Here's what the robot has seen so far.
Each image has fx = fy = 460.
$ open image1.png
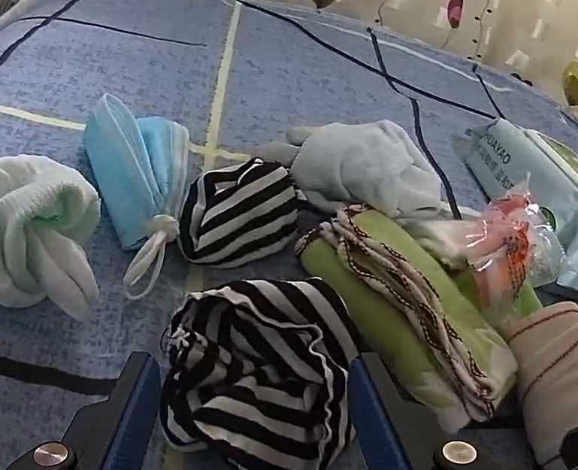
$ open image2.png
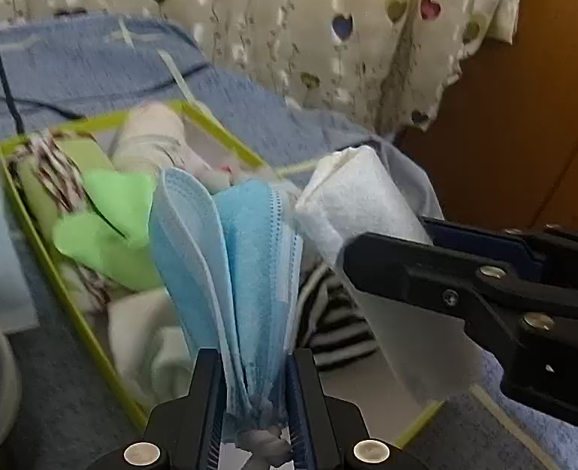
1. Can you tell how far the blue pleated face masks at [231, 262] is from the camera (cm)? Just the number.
12.5
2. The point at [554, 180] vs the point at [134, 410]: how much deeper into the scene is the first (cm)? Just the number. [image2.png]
65.6
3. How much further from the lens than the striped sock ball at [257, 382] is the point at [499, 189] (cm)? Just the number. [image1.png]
17.0
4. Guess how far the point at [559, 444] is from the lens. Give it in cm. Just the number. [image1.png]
16.0
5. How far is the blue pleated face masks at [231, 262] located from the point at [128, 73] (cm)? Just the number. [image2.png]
37.0
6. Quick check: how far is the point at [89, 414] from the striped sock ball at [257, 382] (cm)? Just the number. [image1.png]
7.3
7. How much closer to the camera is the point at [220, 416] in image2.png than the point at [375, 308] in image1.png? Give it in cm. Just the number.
8.8
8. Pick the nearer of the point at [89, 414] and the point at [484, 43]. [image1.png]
point at [89, 414]
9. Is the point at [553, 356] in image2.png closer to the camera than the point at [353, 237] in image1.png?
yes
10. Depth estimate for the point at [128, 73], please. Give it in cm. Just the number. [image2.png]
42.2
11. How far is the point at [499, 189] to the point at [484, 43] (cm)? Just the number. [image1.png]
43.0
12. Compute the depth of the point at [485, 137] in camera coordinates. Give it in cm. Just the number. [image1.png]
34.6
